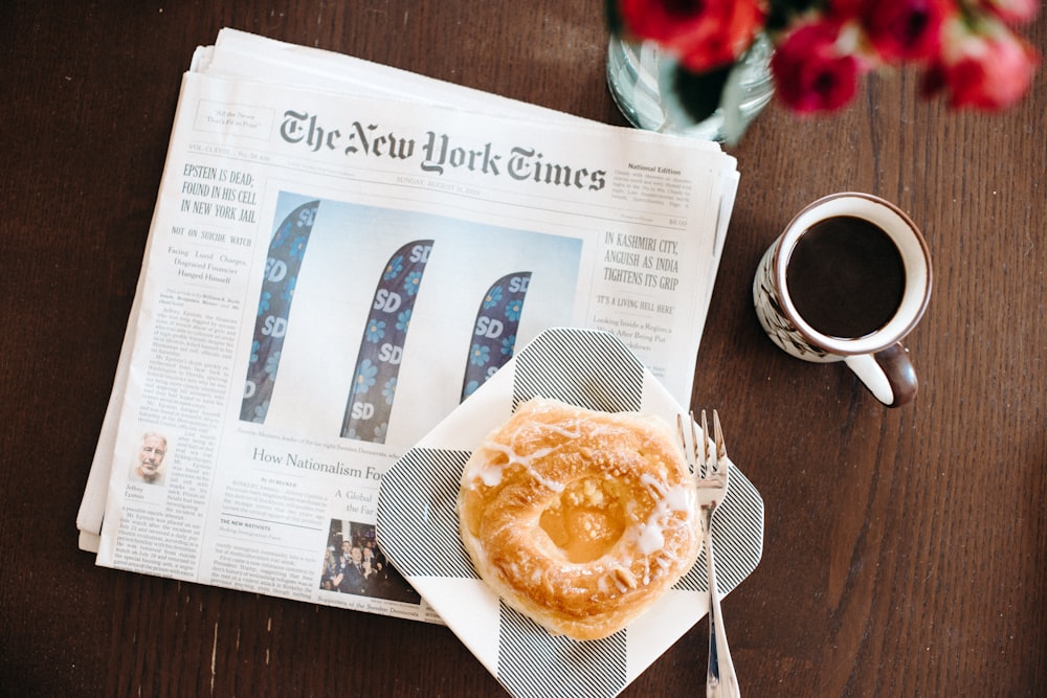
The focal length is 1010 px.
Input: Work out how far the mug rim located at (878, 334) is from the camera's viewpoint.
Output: Looks like 20.4 inches.
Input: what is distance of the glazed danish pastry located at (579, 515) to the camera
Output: The glazed danish pastry located at (579, 515) sits about 20.9 inches away.
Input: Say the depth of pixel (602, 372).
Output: Pixel (602, 372) sits about 21.2 inches away.
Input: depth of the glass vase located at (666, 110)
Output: 21.3 inches, roughly.
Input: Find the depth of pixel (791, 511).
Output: Looks like 22.5 inches.
